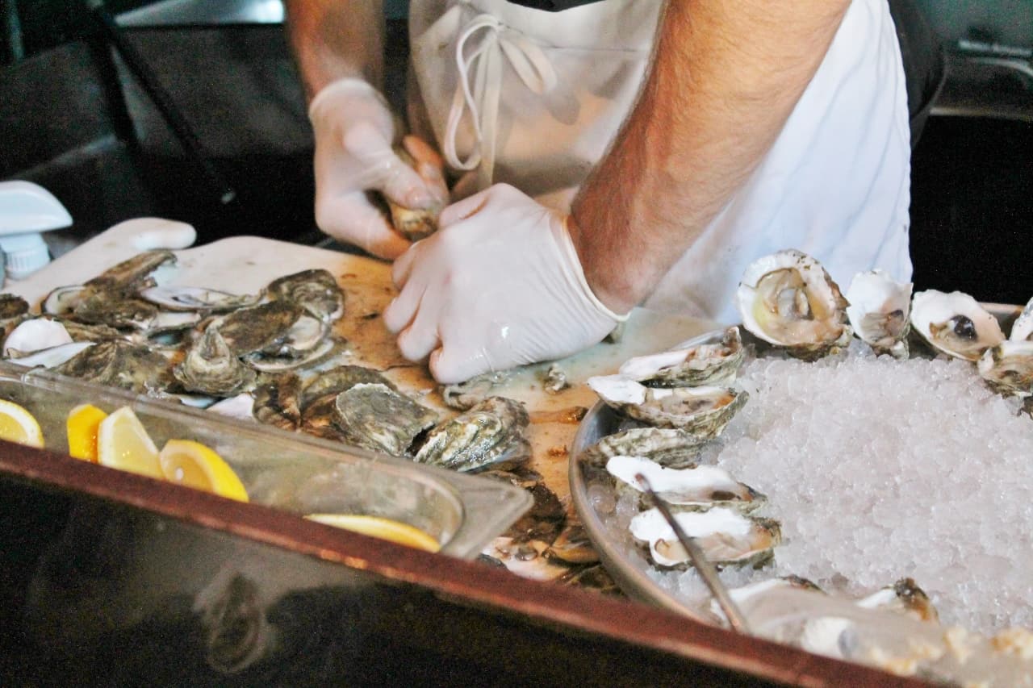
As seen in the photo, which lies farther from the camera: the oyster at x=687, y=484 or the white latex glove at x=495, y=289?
white latex glove
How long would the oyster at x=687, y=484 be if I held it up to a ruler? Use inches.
3.3
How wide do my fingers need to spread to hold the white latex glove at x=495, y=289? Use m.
0.116
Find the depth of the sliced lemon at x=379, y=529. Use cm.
66.5
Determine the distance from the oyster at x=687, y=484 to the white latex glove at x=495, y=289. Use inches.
10.5
